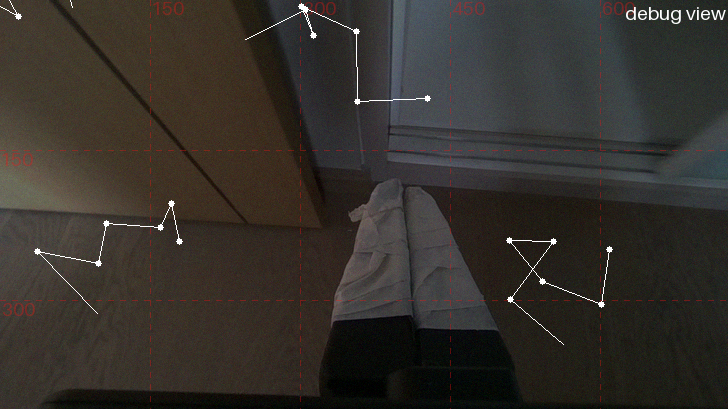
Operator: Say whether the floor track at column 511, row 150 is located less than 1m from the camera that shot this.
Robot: Yes
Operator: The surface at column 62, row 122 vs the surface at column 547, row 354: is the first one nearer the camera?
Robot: Yes
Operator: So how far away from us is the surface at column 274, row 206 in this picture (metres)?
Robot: 0.623m
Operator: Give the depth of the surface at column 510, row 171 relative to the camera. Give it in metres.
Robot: 0.704m
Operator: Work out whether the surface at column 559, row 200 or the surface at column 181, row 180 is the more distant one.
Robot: The surface at column 559, row 200
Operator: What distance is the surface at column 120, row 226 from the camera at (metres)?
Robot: 0.725m
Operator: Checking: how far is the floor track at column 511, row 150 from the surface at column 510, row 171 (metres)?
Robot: 0.044m
